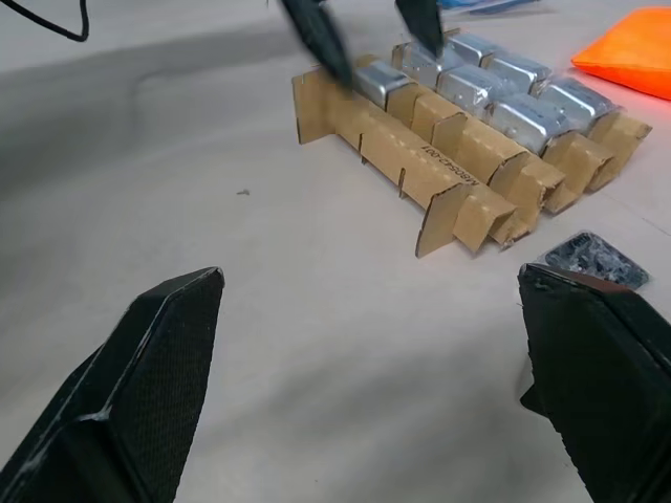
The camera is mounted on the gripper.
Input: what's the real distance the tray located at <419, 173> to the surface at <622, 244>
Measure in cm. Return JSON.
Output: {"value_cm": 13.2}
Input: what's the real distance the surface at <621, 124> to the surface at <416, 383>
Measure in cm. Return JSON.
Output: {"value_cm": 21.9}
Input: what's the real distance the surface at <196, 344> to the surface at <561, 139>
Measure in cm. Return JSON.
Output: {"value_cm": 25.0}
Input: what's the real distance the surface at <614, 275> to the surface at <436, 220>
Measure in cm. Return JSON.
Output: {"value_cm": 9.4}
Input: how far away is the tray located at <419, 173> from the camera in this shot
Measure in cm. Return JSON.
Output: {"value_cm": 24.9}
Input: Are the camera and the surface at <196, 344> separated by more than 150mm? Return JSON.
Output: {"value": false}
